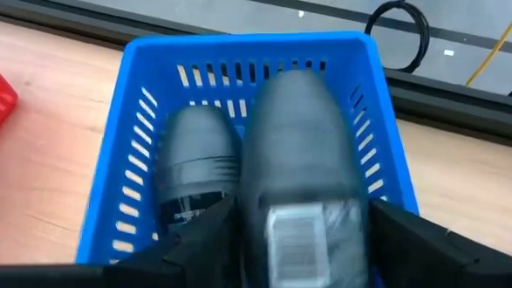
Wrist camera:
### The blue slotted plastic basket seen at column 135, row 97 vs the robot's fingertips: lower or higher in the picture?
In the picture, the blue slotted plastic basket seen at column 135, row 97 appears higher than the robot's fingertips.

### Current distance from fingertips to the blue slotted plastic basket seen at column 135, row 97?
Distance is 8.1 centimeters.

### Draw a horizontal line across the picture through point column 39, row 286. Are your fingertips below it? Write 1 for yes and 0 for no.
0.

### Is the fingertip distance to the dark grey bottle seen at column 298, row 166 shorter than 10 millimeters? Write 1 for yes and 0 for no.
0

